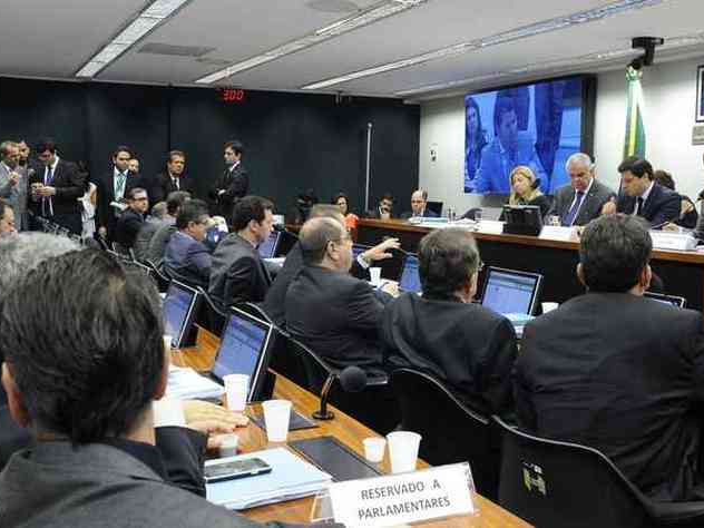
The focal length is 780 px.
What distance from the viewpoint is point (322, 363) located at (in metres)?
3.04

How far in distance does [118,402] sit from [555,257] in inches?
193

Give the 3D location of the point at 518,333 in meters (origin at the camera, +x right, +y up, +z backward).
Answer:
(0.75, -0.31, -3.54)

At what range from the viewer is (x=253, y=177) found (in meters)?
13.1

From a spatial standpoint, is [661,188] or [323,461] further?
[661,188]

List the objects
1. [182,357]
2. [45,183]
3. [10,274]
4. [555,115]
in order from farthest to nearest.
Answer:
[555,115]
[45,183]
[182,357]
[10,274]

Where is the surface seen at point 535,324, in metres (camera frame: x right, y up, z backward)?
(0.55, -0.18, -2.37)

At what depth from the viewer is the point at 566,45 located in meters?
8.40

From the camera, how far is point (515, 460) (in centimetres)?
212

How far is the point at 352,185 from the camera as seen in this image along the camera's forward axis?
1386 cm

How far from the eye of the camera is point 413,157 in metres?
14.3

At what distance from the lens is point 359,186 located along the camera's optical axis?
1391cm

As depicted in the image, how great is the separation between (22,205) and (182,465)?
8.50 meters

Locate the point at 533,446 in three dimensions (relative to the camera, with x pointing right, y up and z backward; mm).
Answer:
(462, -466, -2013)

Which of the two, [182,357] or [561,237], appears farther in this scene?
[561,237]

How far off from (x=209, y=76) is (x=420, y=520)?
10.5 metres

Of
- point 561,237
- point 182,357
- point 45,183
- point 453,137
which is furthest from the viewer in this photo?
point 453,137

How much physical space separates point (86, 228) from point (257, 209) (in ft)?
20.0

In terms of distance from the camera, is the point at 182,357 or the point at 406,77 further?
the point at 406,77

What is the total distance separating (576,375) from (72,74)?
1048 cm

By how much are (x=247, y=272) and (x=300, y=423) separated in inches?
94.5

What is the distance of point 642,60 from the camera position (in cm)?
835

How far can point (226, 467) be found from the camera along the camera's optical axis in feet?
5.90
